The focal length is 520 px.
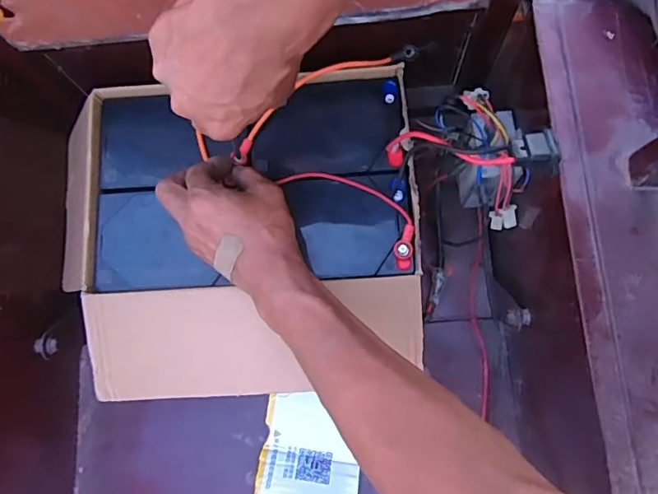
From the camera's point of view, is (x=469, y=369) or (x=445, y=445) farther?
(x=469, y=369)

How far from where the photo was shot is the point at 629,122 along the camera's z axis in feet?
1.333

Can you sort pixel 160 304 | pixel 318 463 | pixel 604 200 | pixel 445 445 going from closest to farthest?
pixel 445 445 → pixel 604 200 → pixel 160 304 → pixel 318 463

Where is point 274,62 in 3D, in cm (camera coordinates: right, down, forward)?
(-3.3, -11.0, 31.2)

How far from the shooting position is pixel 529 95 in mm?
482

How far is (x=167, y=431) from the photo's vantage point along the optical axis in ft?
1.823

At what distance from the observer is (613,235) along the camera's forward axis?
386mm

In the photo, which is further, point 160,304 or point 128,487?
point 128,487

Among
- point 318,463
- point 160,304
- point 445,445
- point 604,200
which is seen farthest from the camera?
point 318,463

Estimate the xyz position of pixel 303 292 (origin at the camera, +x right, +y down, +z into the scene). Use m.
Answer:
(-0.019, 0.034, 0.386)

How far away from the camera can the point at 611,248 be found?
0.384 metres

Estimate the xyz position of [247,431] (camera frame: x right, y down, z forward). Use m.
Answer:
(-0.086, 0.197, 0.555)

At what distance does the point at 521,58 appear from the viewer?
0.485 metres

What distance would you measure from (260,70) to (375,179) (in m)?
0.201

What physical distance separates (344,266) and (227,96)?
0.657ft

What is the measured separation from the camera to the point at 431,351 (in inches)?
21.96

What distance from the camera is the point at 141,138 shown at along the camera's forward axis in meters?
0.537

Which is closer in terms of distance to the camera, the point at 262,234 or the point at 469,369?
the point at 262,234

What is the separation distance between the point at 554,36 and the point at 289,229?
0.267 meters

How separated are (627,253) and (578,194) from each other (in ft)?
0.181

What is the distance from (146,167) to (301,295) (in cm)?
24.5

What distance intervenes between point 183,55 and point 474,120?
0.909 feet

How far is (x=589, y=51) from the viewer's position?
0.419 m
